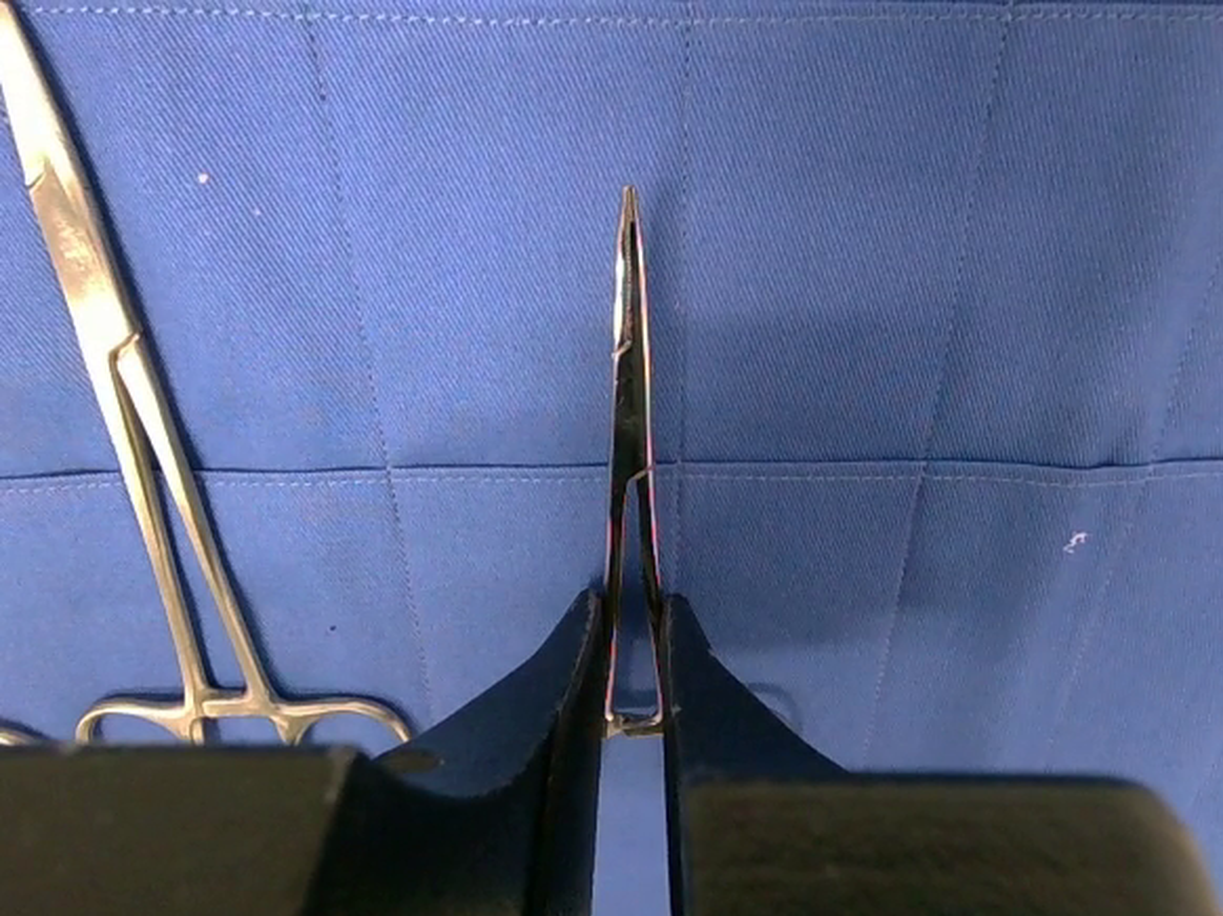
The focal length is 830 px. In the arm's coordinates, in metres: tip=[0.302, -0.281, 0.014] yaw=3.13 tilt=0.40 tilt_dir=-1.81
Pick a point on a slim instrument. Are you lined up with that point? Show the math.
Slim instrument: pixel (629, 358)
Spot straight below the gripper: (636, 606)
Offset right in the image ≈ -0.001 m
Offset up in the image ≈ 0.047 m
Image right, in the arm's axes = (cos(yaw), sin(yaw)) = (cos(3.13), sin(3.13)) = (-1.000, 0.012)
Image up, in the arm's axes = (-sin(yaw), cos(yaw)) = (-0.012, -1.000)
Move = offset right × image right + offset up × image up = -0.001 × (-1.000, 0.012) + 0.047 × (-0.012, -1.000) = (0.000, -0.047) m
Target = tip + move = (0.302, -0.281) + (0.000, -0.047) = (0.302, -0.328) m
Length of the move = √(0.000² + (-0.047)²) = 0.047 m
Lined up (within 0.02 m)? 0.047 ≥ 0.02, so no
